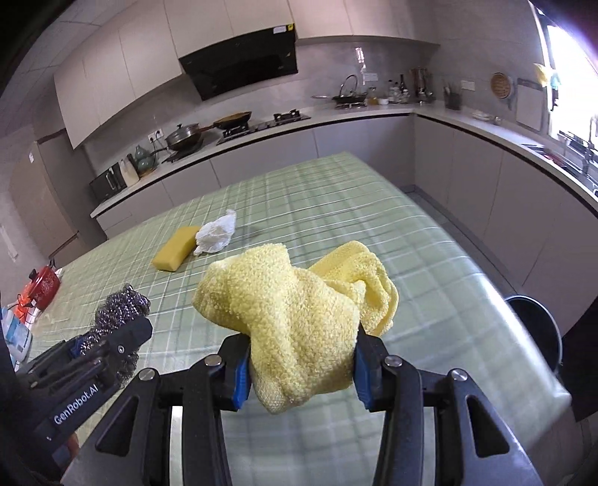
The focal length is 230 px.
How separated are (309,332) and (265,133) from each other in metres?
1.609

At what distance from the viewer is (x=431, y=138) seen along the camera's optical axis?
133.9 cm

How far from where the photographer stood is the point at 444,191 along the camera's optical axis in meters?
1.459

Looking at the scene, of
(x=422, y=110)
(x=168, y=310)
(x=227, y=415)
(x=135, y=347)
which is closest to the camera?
(x=135, y=347)

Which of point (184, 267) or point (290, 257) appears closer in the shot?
point (290, 257)

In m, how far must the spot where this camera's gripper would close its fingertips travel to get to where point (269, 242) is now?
0.227

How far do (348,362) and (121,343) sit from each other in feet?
0.417

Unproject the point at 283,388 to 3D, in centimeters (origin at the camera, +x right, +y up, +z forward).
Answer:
(-0.7, -5.1, 8.0)

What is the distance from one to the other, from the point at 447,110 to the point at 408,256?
6.193 ft

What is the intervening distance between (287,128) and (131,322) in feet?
5.234

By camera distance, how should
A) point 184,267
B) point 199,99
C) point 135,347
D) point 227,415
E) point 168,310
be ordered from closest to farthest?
point 135,347
point 227,415
point 168,310
point 184,267
point 199,99

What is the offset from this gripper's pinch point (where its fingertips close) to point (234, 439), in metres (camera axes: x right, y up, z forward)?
(-0.060, -0.122, 0.018)

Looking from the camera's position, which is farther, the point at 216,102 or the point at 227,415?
the point at 216,102

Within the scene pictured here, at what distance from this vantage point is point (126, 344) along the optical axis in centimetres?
10.1

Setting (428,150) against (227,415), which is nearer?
(227,415)

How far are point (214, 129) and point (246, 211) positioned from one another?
1.778 metres

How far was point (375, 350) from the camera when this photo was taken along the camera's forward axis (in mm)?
83

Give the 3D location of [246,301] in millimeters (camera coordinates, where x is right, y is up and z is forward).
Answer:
(-21, -17, 88)

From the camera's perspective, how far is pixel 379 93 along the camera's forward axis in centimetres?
167.7

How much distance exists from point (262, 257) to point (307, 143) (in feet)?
5.290

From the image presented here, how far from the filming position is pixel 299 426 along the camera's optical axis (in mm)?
151

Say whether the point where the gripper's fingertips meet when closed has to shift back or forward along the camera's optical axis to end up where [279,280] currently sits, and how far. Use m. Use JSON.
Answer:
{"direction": "back", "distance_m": 0.036}

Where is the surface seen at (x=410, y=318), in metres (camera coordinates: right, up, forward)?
(0.107, -0.060, 0.203)

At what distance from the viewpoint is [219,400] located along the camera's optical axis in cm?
6.3

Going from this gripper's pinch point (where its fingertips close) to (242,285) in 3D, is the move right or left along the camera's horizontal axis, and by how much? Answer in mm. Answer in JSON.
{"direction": "left", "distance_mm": 25}

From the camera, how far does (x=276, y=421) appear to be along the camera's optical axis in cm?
15.7

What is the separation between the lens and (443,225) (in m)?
1.493
